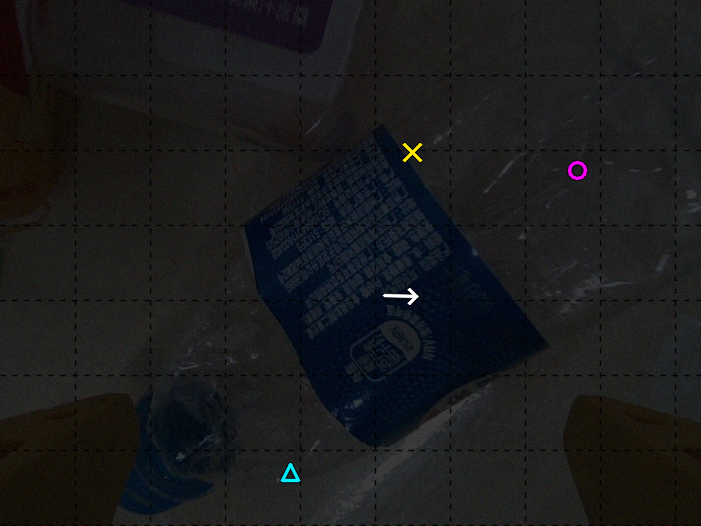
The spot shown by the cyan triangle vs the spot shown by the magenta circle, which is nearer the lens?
the spot shown by the magenta circle
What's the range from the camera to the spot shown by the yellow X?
I'd say 79 mm.
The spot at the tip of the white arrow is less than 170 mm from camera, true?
yes
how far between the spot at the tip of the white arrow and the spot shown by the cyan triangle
It's about 52 mm.
